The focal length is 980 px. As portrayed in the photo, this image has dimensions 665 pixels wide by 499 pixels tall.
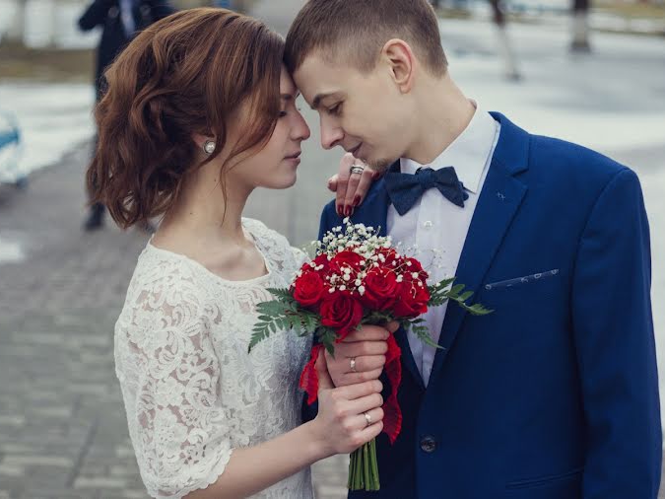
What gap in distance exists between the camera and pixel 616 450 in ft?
7.70

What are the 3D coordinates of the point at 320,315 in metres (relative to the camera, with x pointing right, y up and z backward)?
(-0.03, -0.15, -2.24)

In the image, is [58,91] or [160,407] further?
[58,91]

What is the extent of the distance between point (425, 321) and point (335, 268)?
0.42m

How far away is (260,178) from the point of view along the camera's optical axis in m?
2.68

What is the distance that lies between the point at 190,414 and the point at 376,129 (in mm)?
871

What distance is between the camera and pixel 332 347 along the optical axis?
7.40ft

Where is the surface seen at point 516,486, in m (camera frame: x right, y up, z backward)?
(0.47, -0.61, -2.50)

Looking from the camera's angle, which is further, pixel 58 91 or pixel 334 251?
pixel 58 91

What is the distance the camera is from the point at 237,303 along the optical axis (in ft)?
8.49

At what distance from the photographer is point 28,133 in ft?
48.3

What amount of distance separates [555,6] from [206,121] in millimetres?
49986

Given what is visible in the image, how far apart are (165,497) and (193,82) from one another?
106 cm

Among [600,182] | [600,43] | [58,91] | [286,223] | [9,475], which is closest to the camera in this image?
[600,182]

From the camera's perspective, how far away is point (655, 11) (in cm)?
4956

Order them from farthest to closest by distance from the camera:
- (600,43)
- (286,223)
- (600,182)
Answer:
1. (600,43)
2. (286,223)
3. (600,182)

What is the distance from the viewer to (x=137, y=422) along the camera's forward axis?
2.47m

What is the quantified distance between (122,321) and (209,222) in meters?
0.40

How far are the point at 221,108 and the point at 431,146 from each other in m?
0.58

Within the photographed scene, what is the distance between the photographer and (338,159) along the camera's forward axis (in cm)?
1282

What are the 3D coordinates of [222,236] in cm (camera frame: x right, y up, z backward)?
(-31, 4, -274)

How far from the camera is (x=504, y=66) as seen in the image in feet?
66.1

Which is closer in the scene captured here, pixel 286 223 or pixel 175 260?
pixel 175 260
